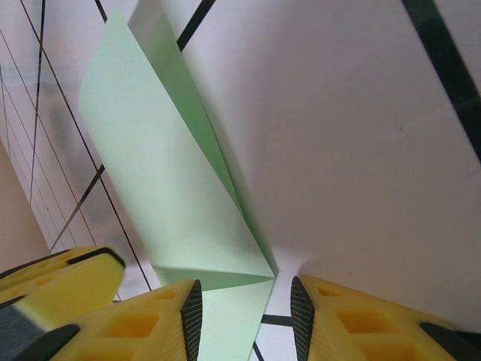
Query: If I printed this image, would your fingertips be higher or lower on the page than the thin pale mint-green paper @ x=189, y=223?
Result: In the image, the fingertips appear lower than the thin pale mint-green paper @ x=189, y=223.
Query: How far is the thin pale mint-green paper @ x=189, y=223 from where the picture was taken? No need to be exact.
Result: About 128 millimeters.
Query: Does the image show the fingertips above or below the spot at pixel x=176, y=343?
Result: In the image, the fingertips are above the spot at pixel x=176, y=343.
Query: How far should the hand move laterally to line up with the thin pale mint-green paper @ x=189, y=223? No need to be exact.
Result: About 24 millimeters left, I think.
